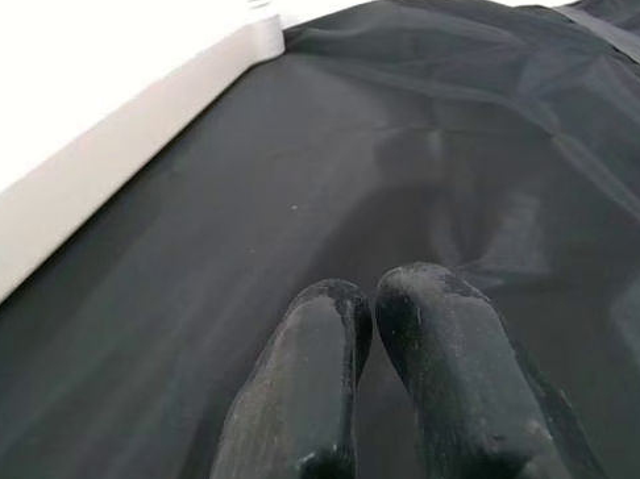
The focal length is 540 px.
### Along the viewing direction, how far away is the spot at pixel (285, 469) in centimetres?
The camera's distance to the spot at pixel (285, 469) comes out to 5.5 centimeters.

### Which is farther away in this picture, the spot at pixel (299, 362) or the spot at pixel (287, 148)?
Seen from the camera, of the spot at pixel (299, 362) and the spot at pixel (287, 148) the further one is the spot at pixel (287, 148).

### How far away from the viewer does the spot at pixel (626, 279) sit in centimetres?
Looking through the camera, the spot at pixel (626, 279) is about 15.5 centimeters away.

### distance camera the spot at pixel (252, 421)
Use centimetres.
The spot at pixel (252, 421) sits 6.3 centimeters from the camera.

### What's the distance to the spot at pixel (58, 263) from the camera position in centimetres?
The range from the camera to the spot at pixel (58, 263) is 20.9 centimeters.

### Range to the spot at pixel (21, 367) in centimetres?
The depth of the spot at pixel (21, 367) is 16.1 centimeters.

